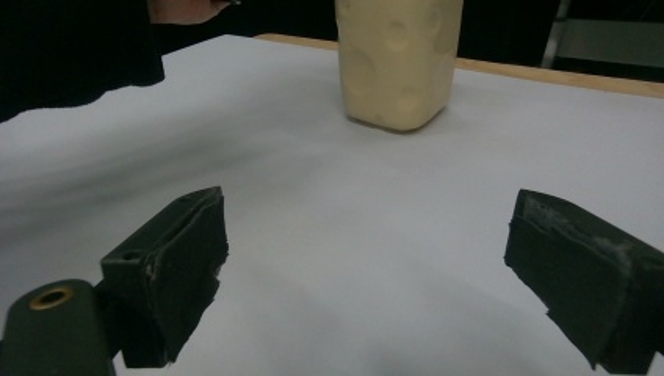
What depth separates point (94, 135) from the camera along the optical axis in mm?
351

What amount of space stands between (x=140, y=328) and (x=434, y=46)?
257 millimetres

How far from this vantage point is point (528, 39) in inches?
59.29

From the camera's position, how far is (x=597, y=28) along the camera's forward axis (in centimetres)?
132.0

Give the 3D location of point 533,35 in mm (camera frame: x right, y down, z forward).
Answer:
(886, -669, 1483)

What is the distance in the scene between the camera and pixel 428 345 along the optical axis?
5.91 inches

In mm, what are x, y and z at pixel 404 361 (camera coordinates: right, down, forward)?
(32, 75, 146)

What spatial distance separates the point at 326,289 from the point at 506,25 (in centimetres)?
170.4

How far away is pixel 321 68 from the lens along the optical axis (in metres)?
0.451

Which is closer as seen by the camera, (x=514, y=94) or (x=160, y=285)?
(x=160, y=285)

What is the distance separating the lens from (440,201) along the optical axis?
8.83 inches

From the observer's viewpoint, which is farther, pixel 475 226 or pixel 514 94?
pixel 514 94

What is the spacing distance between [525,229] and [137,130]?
369mm

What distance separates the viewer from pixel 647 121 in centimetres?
27.8

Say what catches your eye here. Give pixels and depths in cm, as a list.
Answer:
- holder (398, 63): 25.5 cm

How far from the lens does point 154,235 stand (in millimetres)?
68

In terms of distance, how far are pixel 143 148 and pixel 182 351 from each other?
224 millimetres

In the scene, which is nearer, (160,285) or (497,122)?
(160,285)
